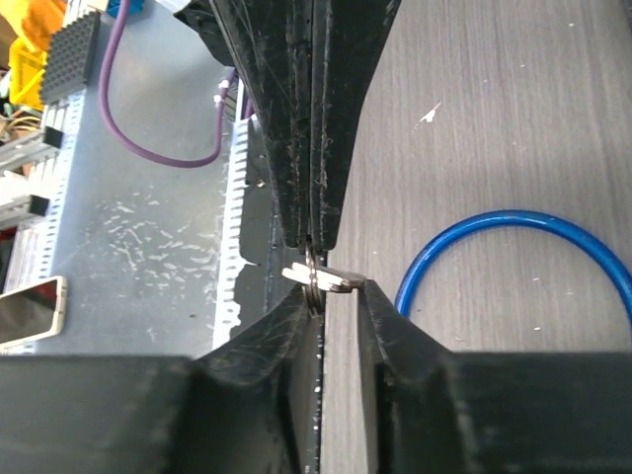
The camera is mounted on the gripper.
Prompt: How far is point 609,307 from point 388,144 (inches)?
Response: 8.6

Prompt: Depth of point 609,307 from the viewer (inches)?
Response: 10.4

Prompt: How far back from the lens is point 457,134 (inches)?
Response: 13.9

